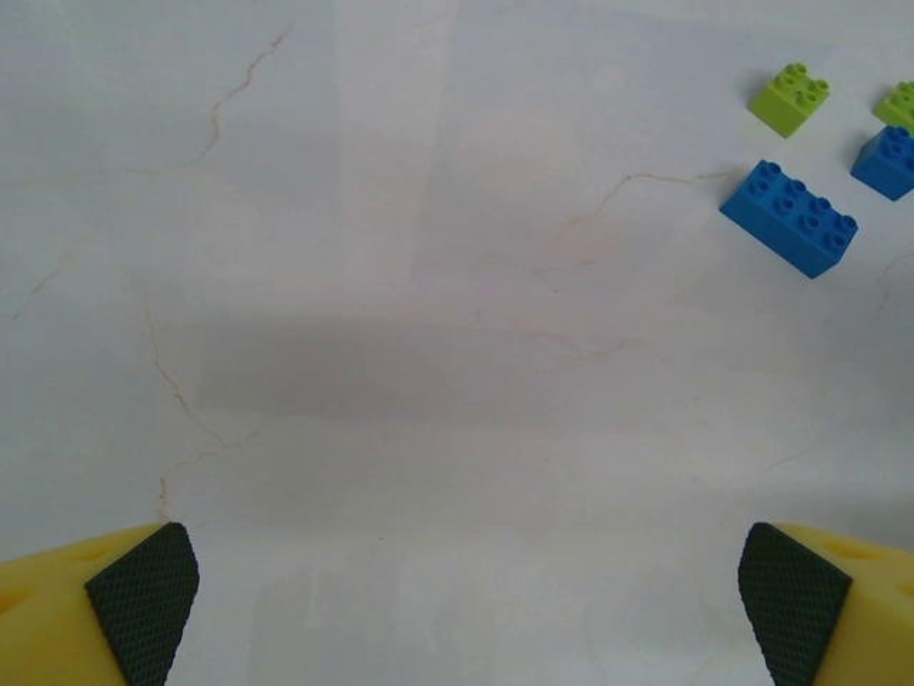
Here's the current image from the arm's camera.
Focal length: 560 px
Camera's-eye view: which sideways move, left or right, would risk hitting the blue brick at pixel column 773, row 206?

right

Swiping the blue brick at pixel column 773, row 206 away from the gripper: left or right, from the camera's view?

right

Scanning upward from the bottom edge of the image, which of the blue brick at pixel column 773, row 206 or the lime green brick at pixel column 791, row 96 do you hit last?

the lime green brick

